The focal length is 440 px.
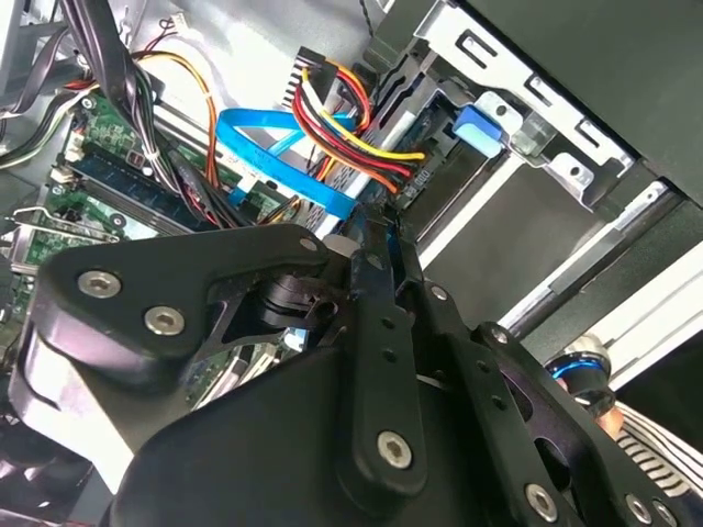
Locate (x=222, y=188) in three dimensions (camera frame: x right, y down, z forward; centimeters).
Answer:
(-7.7, -4.4, 26.4)

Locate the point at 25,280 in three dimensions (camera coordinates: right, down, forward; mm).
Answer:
(-262, 15, 349)

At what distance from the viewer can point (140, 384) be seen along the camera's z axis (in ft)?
0.219

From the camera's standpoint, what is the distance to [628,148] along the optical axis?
0.444ft

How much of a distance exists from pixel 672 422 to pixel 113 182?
0.734 m

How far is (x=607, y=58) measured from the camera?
11.9 cm

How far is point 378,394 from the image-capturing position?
71 millimetres

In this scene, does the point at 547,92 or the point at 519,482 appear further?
the point at 547,92

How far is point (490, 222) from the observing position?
257mm

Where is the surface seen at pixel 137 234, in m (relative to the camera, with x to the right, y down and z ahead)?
(-0.160, -0.021, 0.328)

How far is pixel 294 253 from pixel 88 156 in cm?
24.6

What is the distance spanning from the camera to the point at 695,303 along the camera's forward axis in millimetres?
384

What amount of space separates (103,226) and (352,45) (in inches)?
8.72

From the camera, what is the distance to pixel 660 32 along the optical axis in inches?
4.54

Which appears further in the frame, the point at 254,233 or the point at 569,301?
the point at 569,301

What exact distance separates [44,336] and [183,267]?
0.025m

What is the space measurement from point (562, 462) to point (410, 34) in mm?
114

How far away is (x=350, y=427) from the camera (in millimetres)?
64

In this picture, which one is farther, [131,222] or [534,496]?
[131,222]

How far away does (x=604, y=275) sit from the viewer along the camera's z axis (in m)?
0.155

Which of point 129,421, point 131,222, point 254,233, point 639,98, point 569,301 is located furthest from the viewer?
point 131,222

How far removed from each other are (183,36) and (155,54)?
0.025 m

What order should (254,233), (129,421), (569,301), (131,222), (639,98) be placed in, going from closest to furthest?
(129,421) < (254,233) < (639,98) < (569,301) < (131,222)
